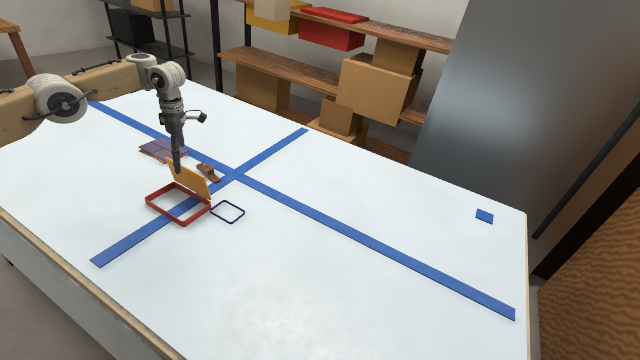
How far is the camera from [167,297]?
826mm

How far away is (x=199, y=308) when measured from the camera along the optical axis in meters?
0.81

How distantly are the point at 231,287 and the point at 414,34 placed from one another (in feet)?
7.21

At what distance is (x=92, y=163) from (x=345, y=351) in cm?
121.0

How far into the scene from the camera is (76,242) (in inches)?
36.44

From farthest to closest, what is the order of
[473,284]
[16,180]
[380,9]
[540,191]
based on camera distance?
[380,9] > [540,191] > [16,180] > [473,284]

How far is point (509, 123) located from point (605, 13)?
0.58 m

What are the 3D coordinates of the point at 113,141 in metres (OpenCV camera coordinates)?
(-0.944, -0.176, 1.376)

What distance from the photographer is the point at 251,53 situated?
10.103 ft

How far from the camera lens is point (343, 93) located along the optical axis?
2463 mm

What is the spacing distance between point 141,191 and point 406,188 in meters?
1.11

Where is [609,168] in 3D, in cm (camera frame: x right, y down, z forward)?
(147.9, -5.9, 153.7)

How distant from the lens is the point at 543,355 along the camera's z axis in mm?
1663

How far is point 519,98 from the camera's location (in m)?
1.59

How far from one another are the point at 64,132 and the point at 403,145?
118.58 inches

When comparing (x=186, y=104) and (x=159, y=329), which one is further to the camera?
(x=186, y=104)

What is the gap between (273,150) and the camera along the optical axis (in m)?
1.49

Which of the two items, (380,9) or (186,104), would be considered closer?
(186,104)

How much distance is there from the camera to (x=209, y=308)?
0.82 metres

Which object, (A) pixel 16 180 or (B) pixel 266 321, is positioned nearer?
(B) pixel 266 321

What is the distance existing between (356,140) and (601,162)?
5.431 feet

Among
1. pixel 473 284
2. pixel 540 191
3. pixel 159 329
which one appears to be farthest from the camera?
pixel 540 191

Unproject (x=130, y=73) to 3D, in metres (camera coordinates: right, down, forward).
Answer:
(-0.465, -0.261, 0.738)
